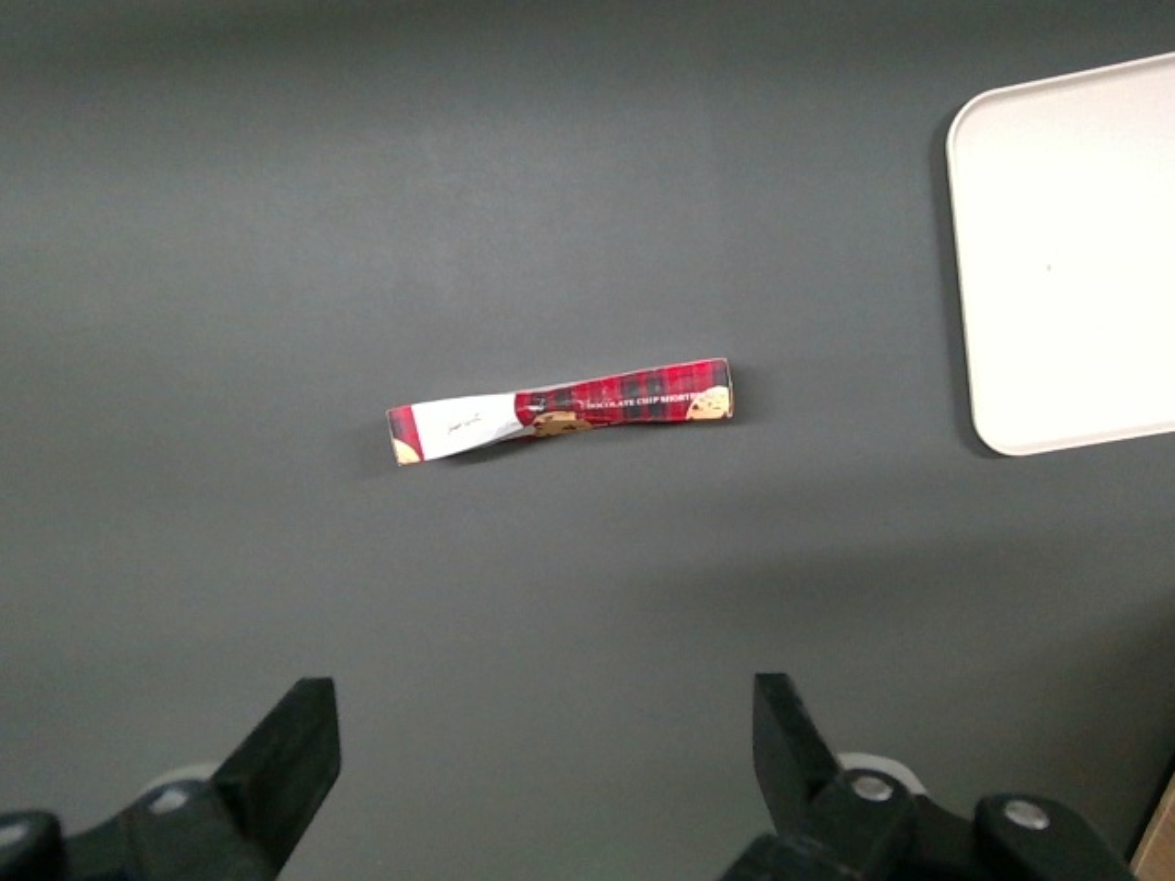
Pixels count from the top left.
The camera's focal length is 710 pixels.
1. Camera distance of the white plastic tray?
about 510 millimeters
